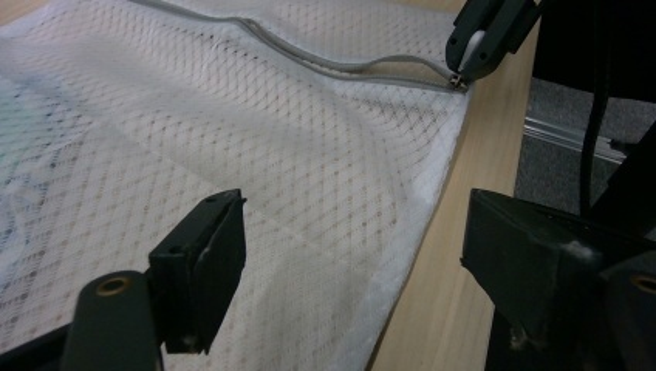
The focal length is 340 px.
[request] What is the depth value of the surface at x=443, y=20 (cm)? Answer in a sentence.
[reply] The camera sees the surface at x=443, y=20 at a depth of 24.9 centimetres.
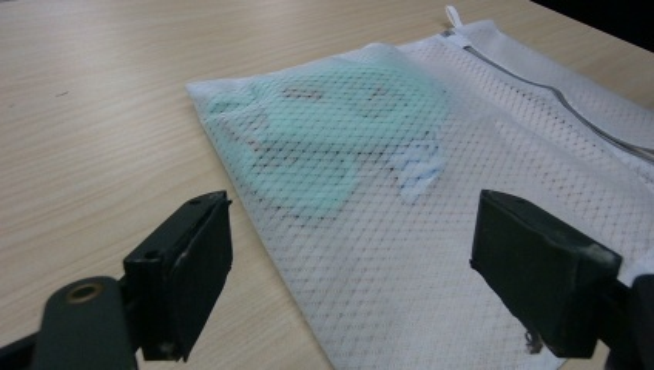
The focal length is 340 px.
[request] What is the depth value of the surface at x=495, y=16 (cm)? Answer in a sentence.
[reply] The camera sees the surface at x=495, y=16 at a depth of 46.5 centimetres.
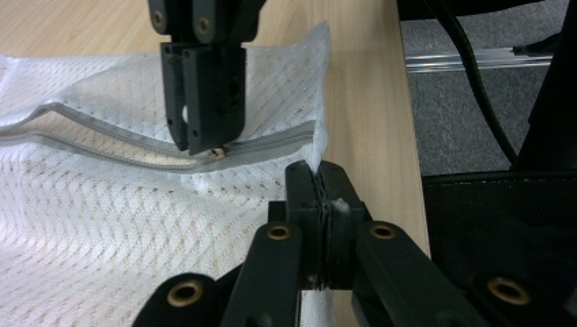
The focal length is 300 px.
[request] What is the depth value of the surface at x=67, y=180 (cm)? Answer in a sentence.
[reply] The camera sees the surface at x=67, y=180 at a depth of 14.5 centimetres.
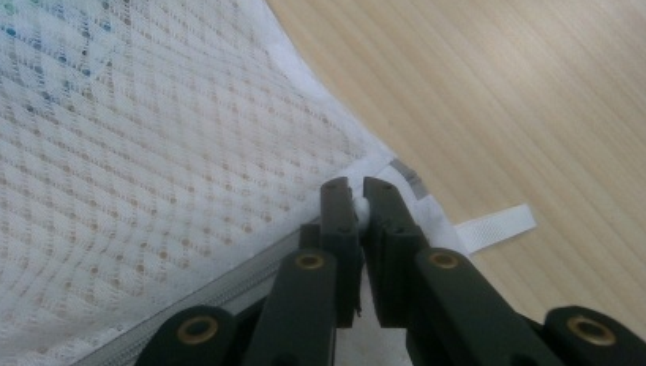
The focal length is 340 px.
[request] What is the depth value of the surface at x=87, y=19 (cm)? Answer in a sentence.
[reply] The camera sees the surface at x=87, y=19 at a depth of 12.8 centimetres.
